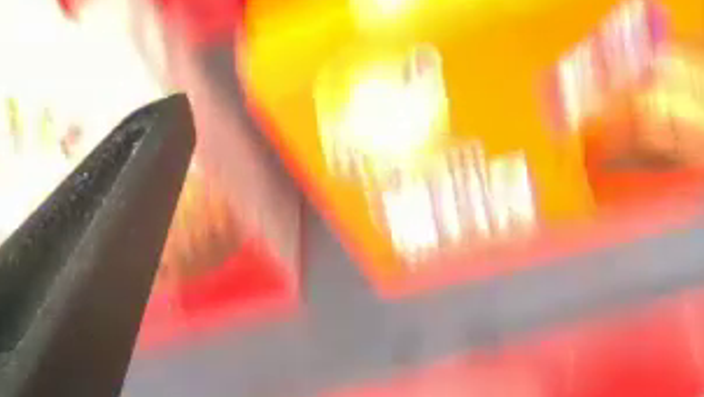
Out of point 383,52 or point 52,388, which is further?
point 383,52

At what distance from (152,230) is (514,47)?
0.380 ft

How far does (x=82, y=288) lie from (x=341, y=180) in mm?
146

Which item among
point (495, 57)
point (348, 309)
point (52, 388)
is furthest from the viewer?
point (348, 309)

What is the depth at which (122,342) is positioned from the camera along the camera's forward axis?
10.2cm

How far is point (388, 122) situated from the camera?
0.701 ft

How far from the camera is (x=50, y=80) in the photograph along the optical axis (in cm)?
21.5

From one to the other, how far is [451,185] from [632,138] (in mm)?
55

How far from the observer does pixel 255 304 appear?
0.28 metres

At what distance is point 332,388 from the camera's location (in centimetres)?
25.1

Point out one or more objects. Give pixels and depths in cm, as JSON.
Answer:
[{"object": "orange box", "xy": [618, 22], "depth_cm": 18.7}]

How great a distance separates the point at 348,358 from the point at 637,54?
0.433ft

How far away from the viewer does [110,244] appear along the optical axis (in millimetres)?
97

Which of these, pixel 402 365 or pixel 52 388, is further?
pixel 402 365

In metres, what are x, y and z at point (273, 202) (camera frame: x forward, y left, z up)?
(0.282, 0.027, -0.001)

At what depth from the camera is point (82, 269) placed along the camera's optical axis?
90 mm

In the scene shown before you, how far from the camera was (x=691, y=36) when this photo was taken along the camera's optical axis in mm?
190

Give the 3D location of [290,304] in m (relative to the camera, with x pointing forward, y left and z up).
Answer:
(0.280, 0.021, -0.038)
